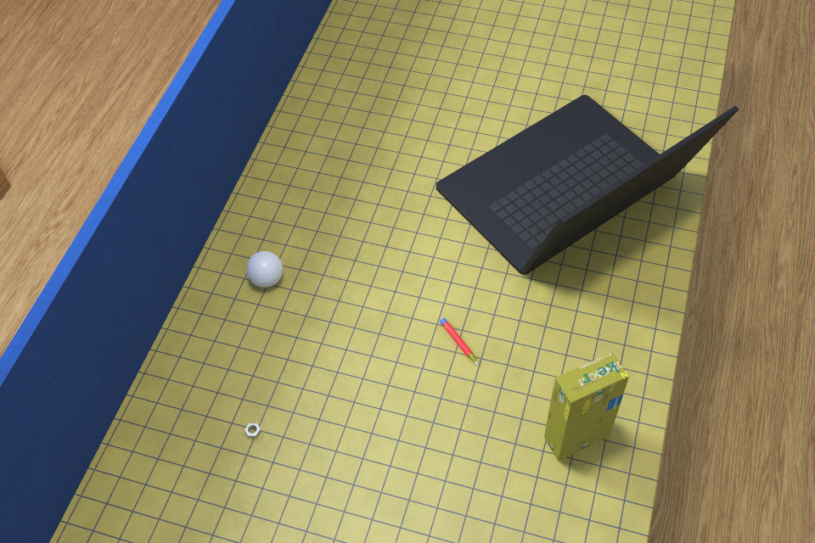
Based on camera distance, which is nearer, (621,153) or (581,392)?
(581,392)

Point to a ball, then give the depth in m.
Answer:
(264, 269), 1.449 m

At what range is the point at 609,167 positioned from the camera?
1.586 meters

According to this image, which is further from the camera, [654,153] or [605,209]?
[654,153]

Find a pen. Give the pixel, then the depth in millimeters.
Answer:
(458,339), 1411 millimeters

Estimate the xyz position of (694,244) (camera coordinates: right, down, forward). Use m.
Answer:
(0.461, -0.043, 1.504)

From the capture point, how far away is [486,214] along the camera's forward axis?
60.70 inches

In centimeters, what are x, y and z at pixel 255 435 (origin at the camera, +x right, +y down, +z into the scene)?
(-21.7, 23.4, 133.5)

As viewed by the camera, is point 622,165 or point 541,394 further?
point 622,165

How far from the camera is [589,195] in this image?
155.4cm

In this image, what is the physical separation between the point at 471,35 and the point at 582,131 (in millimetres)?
326

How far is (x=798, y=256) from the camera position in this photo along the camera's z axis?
2377mm

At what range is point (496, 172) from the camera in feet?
5.221

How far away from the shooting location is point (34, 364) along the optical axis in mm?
1139

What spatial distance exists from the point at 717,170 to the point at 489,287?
132.2 centimetres

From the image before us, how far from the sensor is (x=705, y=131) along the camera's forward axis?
1371 mm

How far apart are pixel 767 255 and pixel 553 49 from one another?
96.0cm

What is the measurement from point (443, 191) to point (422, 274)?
165 mm

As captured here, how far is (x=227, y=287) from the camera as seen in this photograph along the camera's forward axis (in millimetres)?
1495
